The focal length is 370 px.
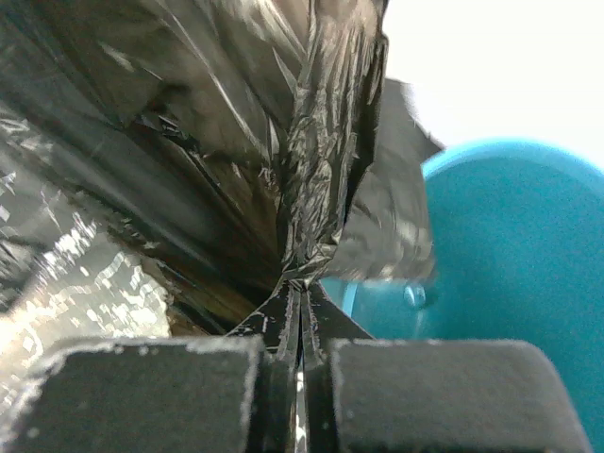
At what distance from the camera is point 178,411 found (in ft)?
0.10

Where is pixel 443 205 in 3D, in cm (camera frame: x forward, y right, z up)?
(32.1, 12.0, 2.2)

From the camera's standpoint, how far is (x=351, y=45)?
78 mm

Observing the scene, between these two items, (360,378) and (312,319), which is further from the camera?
(312,319)

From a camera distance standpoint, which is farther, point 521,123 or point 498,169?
point 521,123

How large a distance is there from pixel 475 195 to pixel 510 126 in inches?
7.77

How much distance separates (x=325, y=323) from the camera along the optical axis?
0.295ft

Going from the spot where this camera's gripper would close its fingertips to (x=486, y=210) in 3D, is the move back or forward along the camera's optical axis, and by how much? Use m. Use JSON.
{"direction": "forward", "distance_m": 0.169}

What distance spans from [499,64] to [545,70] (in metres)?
0.04

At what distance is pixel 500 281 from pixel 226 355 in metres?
0.40

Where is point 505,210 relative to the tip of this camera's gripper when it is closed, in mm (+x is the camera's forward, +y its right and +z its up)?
(158, 169, 36)

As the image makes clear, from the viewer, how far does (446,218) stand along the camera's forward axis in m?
0.35

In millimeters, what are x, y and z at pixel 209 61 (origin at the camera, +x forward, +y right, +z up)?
(142, -37, 65)

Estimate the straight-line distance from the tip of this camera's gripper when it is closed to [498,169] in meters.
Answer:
0.18

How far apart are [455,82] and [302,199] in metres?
0.42

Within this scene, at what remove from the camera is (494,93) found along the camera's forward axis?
0.41 m

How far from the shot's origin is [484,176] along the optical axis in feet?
0.86

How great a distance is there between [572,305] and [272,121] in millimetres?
303

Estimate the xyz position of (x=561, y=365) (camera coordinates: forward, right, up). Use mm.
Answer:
(307, 215, -114)

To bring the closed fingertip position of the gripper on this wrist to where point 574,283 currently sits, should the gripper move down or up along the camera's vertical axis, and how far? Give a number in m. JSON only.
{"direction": "down", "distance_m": 0.024}

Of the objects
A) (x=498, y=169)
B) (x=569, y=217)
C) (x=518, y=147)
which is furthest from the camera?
(x=569, y=217)

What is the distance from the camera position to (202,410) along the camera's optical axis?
3.1 cm

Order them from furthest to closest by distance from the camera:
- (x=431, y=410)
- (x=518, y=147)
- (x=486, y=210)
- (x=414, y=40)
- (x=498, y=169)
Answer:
(x=414, y=40) → (x=486, y=210) → (x=498, y=169) → (x=518, y=147) → (x=431, y=410)

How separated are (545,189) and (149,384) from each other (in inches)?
11.88

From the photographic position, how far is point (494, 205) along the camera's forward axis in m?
0.30

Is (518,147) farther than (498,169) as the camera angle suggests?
No

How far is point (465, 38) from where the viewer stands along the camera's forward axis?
14.79 inches
